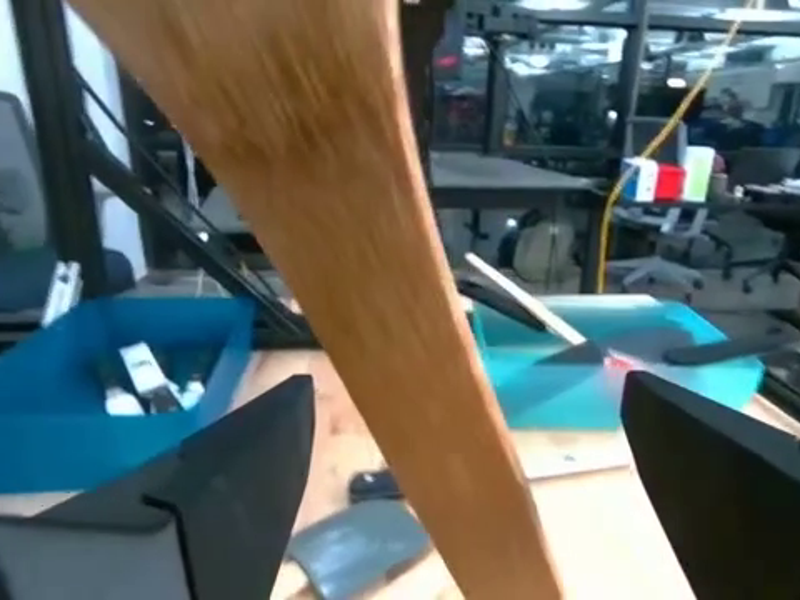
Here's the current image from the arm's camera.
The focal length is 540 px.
hand lateral shift for the wooden handle seen at (344, 209)	22 millimetres to the left
Hand cam up/down from the tool axis for the wooden handle seen at (344, 209)	up
